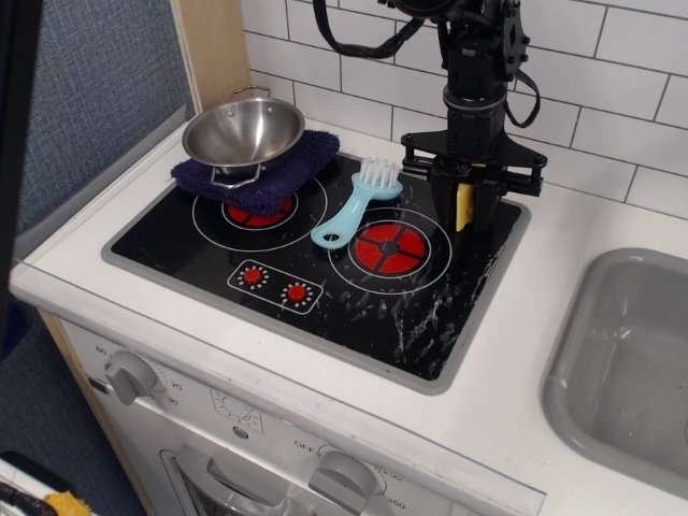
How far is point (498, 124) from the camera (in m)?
0.453
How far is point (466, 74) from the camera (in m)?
0.411
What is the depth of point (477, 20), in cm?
34.9
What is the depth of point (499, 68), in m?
0.409
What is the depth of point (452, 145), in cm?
45.1
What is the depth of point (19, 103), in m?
0.155
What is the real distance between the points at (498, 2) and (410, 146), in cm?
13.3
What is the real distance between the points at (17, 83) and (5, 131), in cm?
1.2
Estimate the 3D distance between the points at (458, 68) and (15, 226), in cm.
31.0
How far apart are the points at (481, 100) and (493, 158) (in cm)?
4.8
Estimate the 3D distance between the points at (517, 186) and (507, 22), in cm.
12.2
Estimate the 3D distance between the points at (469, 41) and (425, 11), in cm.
9.7
